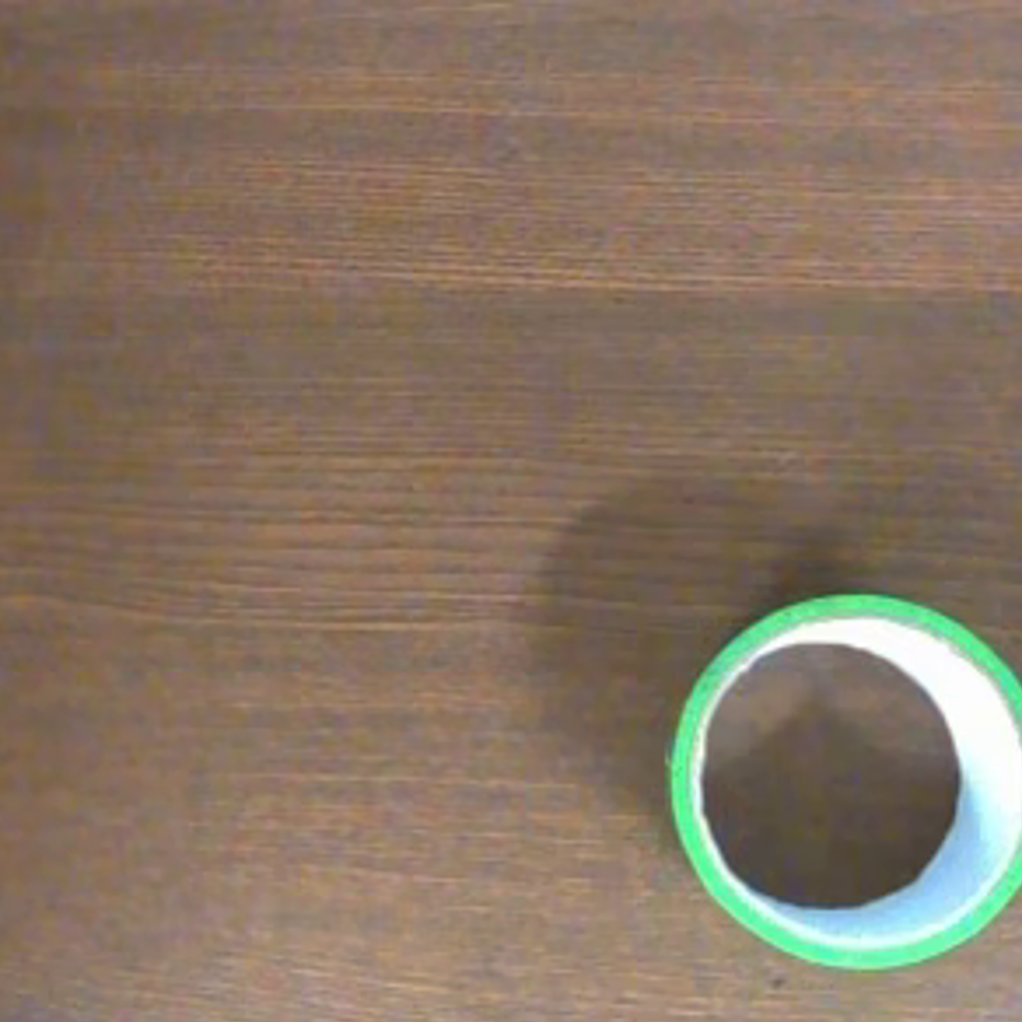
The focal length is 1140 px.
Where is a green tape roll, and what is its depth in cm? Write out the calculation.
Pixel: (911, 925)
Edge pixels: (727, 648), (994, 915)
Size in pixels = sqrt((994 - 727)**2 + (915 - 648)**2) = 378 px
Actual size ~ 8.8 cm
Distance from the camera = focal length * actual size / size in pixels = 1140 * 8.8 / 378 = 26.5 cm
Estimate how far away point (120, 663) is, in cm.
34.7
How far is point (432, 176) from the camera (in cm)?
35.6
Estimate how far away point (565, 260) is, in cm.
34.8
